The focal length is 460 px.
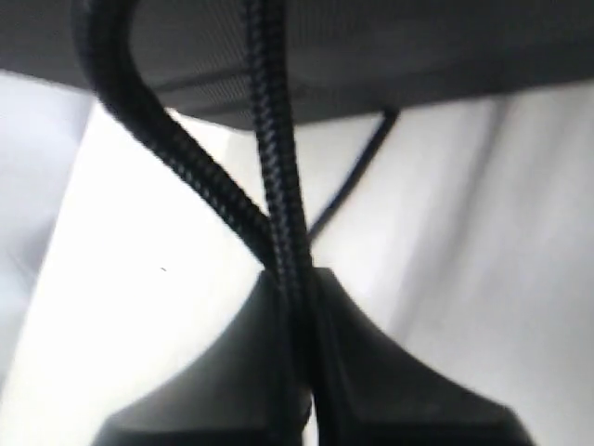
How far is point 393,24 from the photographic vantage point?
13.3cm

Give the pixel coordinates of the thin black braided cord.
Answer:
(271, 139)

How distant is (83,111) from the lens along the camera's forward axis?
1.223 feet

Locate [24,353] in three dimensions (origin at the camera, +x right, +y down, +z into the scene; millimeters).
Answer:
(-215, 120, 366)

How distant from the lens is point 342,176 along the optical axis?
24.2cm

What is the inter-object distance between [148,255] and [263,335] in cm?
24.7

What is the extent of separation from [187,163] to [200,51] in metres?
0.066

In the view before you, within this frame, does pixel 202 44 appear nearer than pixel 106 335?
Yes

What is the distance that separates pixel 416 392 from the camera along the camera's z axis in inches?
2.43

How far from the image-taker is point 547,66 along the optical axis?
0.170m

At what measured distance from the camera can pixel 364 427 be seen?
0.169 ft

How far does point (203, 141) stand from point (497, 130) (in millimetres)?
178

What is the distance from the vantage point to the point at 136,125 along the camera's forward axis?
88 millimetres

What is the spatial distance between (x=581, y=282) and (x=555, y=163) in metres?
0.049

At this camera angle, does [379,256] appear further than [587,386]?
Yes

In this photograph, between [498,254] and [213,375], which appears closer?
[213,375]

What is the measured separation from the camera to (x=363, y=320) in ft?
0.294

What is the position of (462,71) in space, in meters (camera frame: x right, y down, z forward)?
(0.063, -0.050, 0.174)
